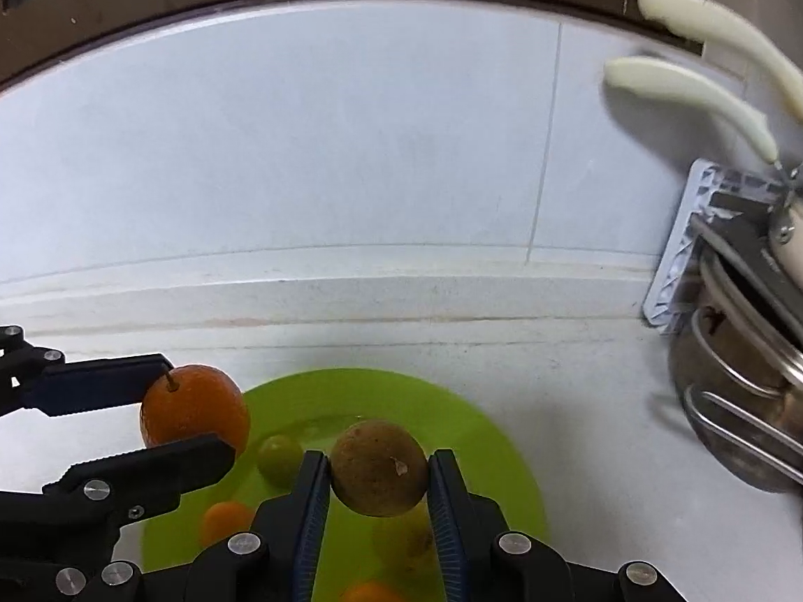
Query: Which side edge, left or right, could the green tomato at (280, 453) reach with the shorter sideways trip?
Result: Left
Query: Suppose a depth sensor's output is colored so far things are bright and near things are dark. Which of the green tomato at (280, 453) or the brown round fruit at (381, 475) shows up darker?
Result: The brown round fruit
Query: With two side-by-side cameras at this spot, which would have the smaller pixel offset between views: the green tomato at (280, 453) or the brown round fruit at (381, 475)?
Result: The green tomato
